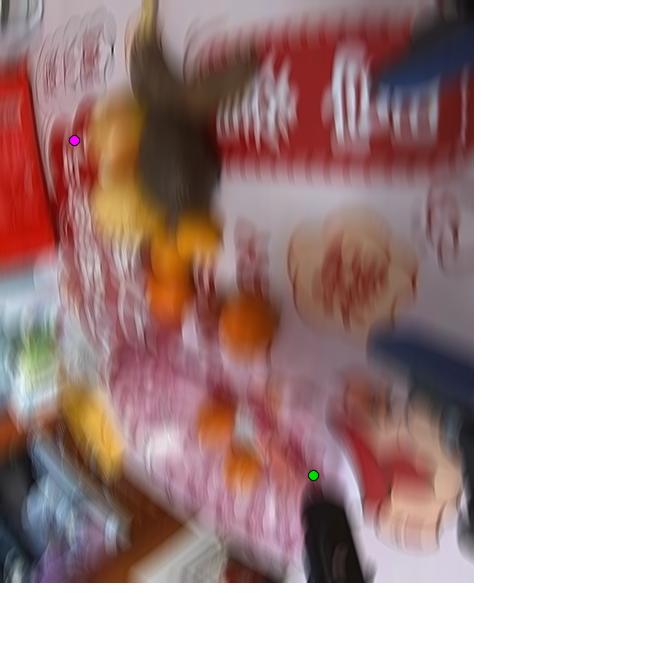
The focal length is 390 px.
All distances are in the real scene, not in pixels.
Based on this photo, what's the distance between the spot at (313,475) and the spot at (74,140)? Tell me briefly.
About 435mm apart.

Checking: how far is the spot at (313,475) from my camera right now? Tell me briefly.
Somewhere near 244mm.

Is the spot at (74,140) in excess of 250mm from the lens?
yep

